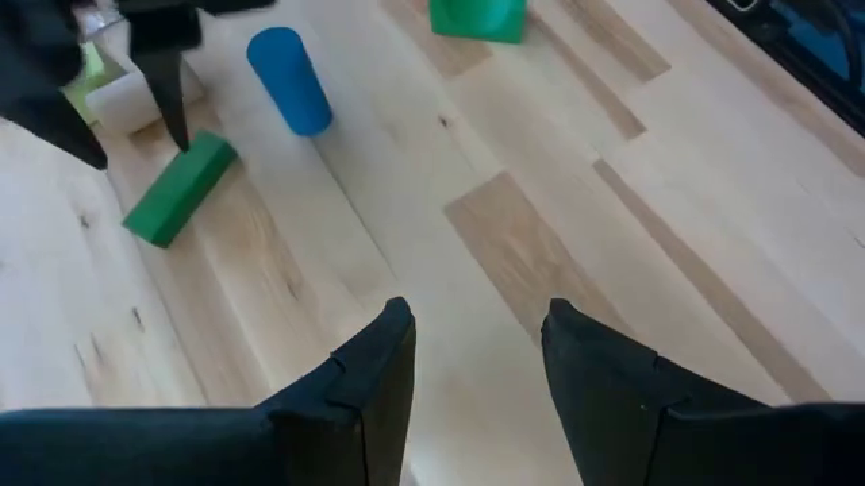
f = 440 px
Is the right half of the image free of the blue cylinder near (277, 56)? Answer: yes
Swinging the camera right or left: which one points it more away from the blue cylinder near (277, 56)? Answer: right
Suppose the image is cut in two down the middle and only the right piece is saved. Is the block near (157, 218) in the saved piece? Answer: no
